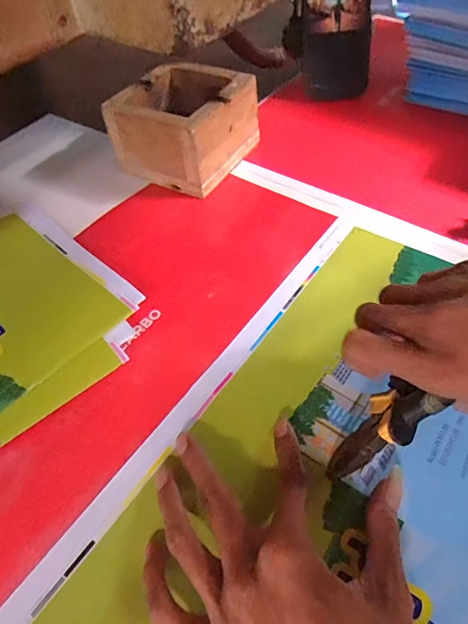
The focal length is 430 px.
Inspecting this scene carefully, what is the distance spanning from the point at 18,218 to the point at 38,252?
0.230ft

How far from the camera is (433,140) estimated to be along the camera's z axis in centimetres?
50.2

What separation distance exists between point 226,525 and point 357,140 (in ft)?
1.53

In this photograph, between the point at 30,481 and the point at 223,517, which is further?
the point at 30,481

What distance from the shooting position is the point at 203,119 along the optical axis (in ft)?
1.34

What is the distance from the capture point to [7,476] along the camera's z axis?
0.29 metres

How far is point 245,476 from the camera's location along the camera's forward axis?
0.28 m

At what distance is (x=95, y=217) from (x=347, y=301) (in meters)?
0.27

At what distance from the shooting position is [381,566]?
221 mm

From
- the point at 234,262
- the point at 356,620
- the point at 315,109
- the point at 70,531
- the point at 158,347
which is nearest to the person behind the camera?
the point at 356,620

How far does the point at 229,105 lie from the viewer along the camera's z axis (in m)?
0.44

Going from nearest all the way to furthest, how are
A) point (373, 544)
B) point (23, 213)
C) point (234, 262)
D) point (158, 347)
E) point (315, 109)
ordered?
point (373, 544), point (158, 347), point (234, 262), point (23, 213), point (315, 109)

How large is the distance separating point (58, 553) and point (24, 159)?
0.46 meters

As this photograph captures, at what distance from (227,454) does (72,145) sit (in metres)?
0.45

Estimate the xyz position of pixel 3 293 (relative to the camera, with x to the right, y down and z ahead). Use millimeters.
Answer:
(-205, -17, 387)

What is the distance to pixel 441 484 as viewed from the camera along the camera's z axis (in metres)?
0.27

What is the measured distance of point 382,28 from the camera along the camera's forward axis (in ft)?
2.33

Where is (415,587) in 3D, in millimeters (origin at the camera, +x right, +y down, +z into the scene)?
(98, 148, 236)

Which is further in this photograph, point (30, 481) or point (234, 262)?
point (234, 262)

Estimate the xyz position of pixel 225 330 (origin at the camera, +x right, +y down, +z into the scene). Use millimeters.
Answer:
(-6, 15, 349)

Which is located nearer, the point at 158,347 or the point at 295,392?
the point at 295,392

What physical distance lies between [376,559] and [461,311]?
0.13 m

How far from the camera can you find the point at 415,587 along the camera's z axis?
9.30 inches
